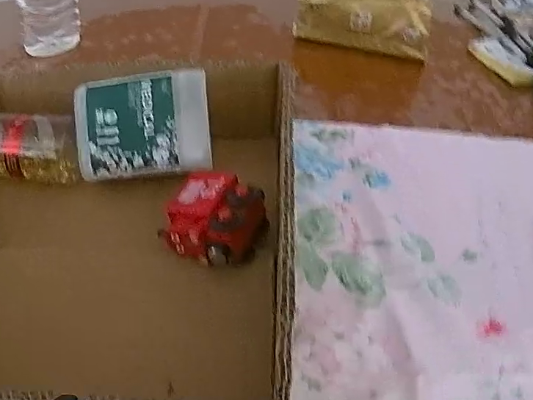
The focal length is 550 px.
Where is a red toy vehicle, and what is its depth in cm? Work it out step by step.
Position in the image: (216, 215)
Opposite edges: (169, 202), (263, 233)
Span in pixels = √((263 − 169)² + (233 − 202)²) = 99 px
True span ≈ 5.4 cm
Distance = focal length × true span / span in pixels = 550 × 5.4 / 99 = 30.0 cm
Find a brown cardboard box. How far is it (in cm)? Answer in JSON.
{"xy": [69, 298], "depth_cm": 28.5}
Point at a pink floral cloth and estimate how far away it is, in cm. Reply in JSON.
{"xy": [457, 268], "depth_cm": 32.6}
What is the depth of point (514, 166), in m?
0.390
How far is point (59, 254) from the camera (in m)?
0.304
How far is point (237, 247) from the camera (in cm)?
28.3
